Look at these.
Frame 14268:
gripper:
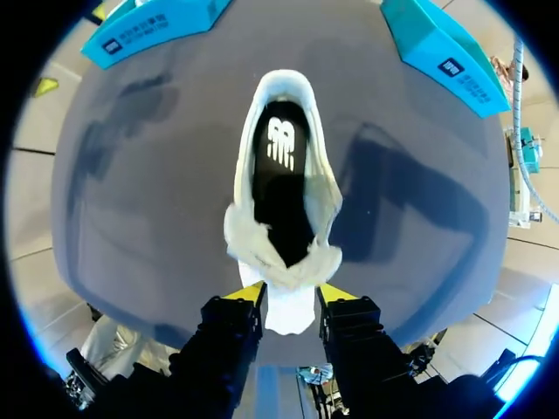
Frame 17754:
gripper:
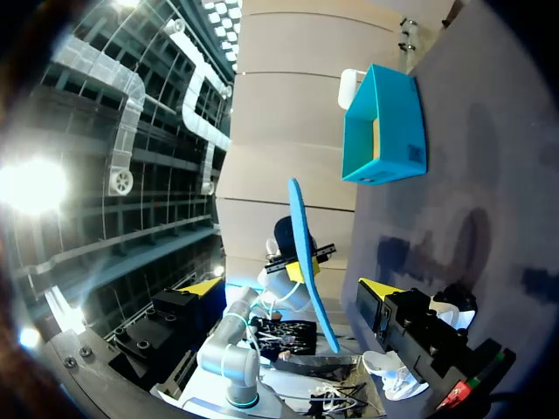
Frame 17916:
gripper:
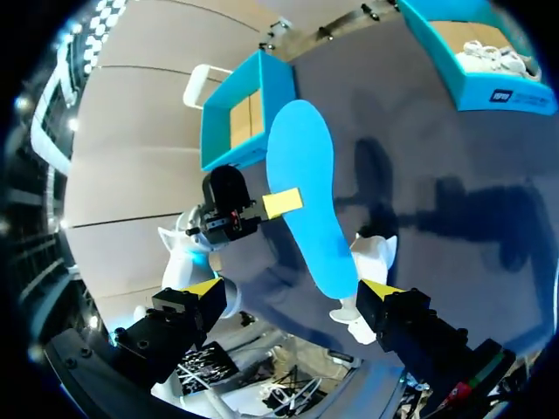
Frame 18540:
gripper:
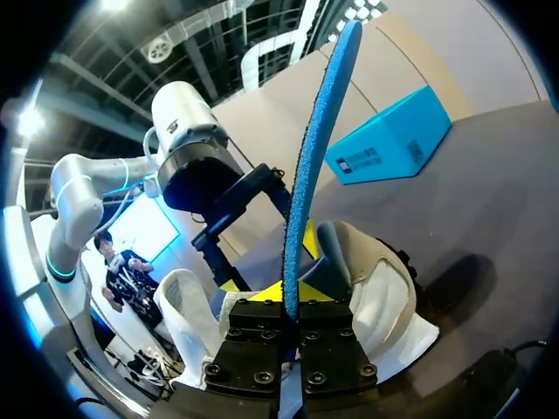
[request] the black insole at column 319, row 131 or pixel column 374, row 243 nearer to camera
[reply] The black insole at column 319, row 131
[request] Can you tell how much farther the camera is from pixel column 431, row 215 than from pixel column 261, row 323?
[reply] 5.2 inches
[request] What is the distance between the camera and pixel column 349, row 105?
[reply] 63.4 inches
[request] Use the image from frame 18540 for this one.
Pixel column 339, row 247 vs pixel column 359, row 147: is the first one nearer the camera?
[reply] Yes
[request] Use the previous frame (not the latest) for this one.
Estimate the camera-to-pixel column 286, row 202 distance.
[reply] 7.9 inches
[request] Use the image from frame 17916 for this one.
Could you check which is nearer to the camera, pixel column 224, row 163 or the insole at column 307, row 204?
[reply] The insole at column 307, row 204
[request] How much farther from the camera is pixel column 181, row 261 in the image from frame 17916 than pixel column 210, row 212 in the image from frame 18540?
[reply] 4.8 inches
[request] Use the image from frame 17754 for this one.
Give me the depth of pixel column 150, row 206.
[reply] 152.4 inches
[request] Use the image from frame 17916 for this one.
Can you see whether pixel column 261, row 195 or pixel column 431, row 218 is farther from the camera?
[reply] Pixel column 261, row 195
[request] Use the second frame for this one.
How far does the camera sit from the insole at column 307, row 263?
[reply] 8.0 inches
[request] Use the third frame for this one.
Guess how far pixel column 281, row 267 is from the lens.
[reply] 23.1 inches
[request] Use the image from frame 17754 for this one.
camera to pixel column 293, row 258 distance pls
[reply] 13.0 inches
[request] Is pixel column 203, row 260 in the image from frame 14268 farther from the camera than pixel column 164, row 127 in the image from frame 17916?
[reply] No
